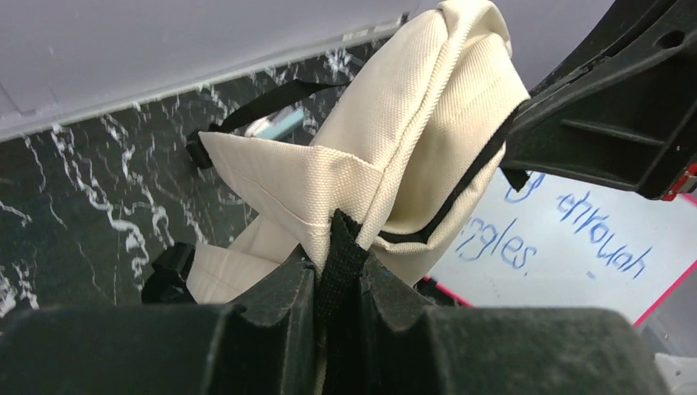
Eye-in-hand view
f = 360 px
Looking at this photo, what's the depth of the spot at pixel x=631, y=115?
About 15.9 centimetres from the camera.
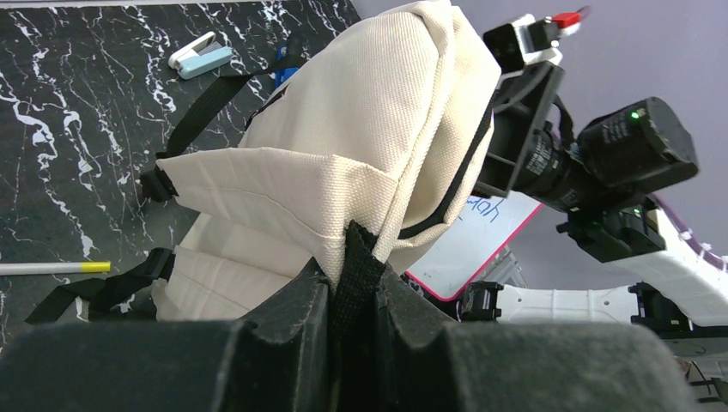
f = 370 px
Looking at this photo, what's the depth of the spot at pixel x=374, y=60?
About 14.0 centimetres from the camera.
